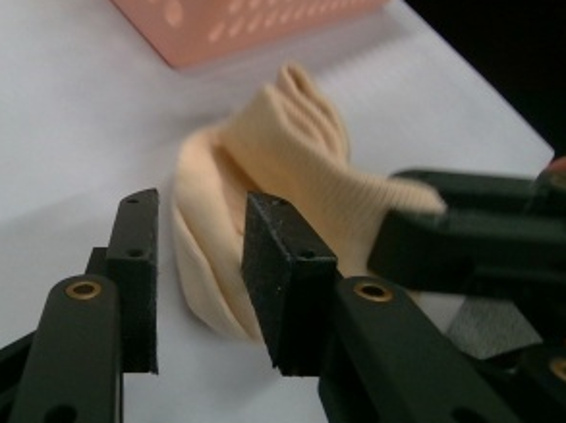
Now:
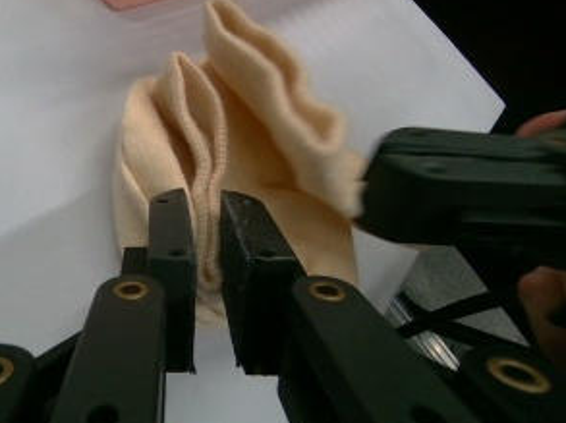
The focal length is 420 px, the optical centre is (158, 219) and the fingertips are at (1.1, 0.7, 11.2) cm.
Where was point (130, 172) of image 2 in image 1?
[182, 217]
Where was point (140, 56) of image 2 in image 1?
[194, 110]
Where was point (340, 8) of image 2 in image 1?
[382, 61]
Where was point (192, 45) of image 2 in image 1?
[243, 99]
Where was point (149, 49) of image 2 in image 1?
[203, 103]
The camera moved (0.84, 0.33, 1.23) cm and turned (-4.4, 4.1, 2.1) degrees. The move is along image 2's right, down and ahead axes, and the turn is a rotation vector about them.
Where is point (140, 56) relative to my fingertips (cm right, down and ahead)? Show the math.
In image 1: (194, 110)
Lens distortion: small
Without the rotation = (194, 110) rotated by (4.4, -4.1, -2.1) degrees = (160, 74)
Disparity in x = 160 − 140 = 20 px
Pixels from centre = 160 − 158 = 2 px
Depth = (focal length × move right − pixels from centre × move ahead) / disparity = (420 × 0.84 − 2 × 1.23) / 20 = (352.8 − 2.46) / 20 = 350.34 / 20 = 17.5 cm
Right of the camera = (x − centre x) × depth / focal length = (140 − 158) × 17.5 / 420 = -0.8 cm
Down from the camera = (y − centre y) × depth / focal length = (56 − 219) × 17.5 / 420 = -6.8 cm
Offset = (right, down, depth) − fingertips = (-0.8, -6.8, 17.5) − (1.1, 0.7, 11.2) = (-1.9, -7.5, 6.3) cm
Would the fingertips close on that exact spot? no
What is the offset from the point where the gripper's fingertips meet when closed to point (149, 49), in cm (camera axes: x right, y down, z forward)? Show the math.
In image 1: (203, 103)
Lens distortion: small
Without the rotation = (203, 103) rotated by (4.4, -4.1, -2.1) degrees = (169, 67)
Disparity in x = 169 − 149 = 20 px
Pixels from centre = 169 − 158 = 11 px
Depth = (focal length × move right − pixels from centre × move ahead) / disparity = (420 × 0.84 − 11 × 1.23) / 20 = (352.8 − 13.53) / 20 = 339.27 / 20 = 17.0 cm
Right of the camera = (x − centre x) × depth / focal length = (149 − 158) × 17.0 / 420 = -0.4 cm
Down from the camera = (y − centre y) × depth / focal length = (49 − 219) × 17.0 / 420 = -6.9 cm
Offset = (right, down, depth) − fingertips = (-0.4, -6.9, 17.0) − (1.1, 0.7, 11.2) = (-1.5, -7.6, 5.8) cm
Would the fingertips close on that exact spot? no
